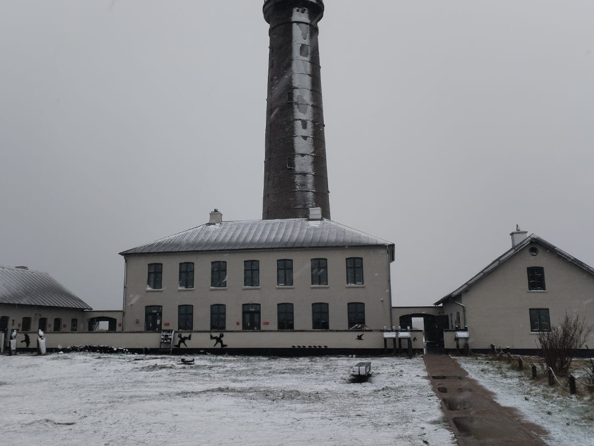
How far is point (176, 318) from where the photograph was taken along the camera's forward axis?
103ft

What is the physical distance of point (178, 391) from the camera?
580 inches

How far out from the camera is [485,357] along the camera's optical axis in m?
25.2

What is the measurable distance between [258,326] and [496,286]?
1152 cm

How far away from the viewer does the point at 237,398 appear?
531 inches

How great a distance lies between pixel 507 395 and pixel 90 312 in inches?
1210

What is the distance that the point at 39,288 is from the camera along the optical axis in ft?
117

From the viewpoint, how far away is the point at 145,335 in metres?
27.2

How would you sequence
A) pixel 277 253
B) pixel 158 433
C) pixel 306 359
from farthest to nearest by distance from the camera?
pixel 277 253 > pixel 306 359 > pixel 158 433

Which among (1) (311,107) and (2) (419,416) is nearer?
(2) (419,416)

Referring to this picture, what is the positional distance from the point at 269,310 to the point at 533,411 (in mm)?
19854

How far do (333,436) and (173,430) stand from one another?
266 centimetres

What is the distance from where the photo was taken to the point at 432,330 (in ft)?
123

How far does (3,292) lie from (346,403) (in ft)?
82.4

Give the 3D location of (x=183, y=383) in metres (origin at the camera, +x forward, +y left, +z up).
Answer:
(16.24, 3.04, -4.26)

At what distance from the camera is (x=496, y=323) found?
92.7 ft

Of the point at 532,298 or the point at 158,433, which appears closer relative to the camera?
the point at 158,433

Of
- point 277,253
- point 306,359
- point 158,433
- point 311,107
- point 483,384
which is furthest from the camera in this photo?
point 311,107

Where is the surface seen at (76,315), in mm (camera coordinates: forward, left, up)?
(38328, 14010, -5865)

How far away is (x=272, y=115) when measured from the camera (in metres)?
37.7

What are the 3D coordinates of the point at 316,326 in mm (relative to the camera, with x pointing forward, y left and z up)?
(30344, -946, -5064)

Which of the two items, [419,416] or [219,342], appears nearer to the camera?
[419,416]

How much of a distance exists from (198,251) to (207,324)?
3.74m
